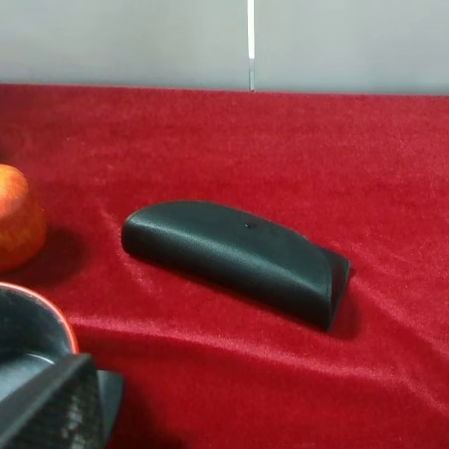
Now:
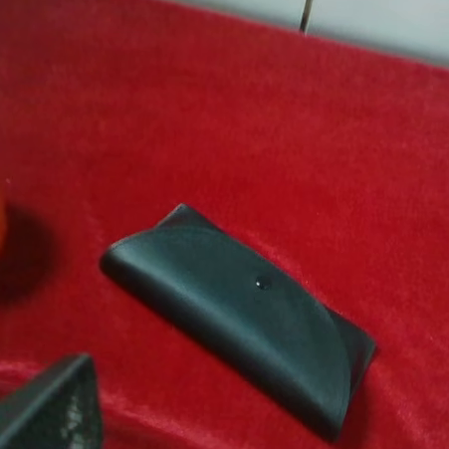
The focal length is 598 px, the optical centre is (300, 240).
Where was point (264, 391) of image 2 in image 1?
[267, 304]
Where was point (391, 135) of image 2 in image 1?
[332, 139]
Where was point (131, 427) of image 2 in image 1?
[165, 347]
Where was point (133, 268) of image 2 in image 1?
[148, 229]
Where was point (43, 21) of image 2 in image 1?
[55, 114]
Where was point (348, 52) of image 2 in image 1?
[288, 96]
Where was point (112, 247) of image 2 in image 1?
[127, 219]
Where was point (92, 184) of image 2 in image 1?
[107, 202]
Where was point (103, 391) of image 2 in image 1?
[138, 327]
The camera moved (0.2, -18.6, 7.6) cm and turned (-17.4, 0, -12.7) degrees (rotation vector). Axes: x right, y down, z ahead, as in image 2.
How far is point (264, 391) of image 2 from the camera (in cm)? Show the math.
Match in image 1: (267, 304)
Lens distortion: small
Corrected for the turn = (267, 304) rotated by (17.4, 0, 12.7) degrees = (273, 113)
Disparity in y = 113 - 391 = -278 px
Pixels from centre = 113 - 240 = -127 px
Depth = (focal length * move down - pixels from centre * move ahead) / disparity = (598 * (-18.6) - (-127) * 7.6) / (-278) = (-11122.8 - (-965.2)) / (-278) = -10157.6 / (-278) = 36.5 cm
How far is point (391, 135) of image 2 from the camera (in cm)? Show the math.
Match in image 1: (332, 139)
Lens distortion: small
Corrected for the turn = (332, 139) rotated by (17.4, 0, 12.7) degrees = (381, -52)
Disparity in y = -52 - 135 = -187 px
Pixels from centre = -52 - 240 = -292 px
Depth = (focal length * move down - pixels from centre * move ahead) / disparity = (598 * (-18.6) - (-292) * 7.6) / (-187) = (-11122.8 - (-2219.2)) / (-187) = -8903.6 / (-187) = 47.6 cm
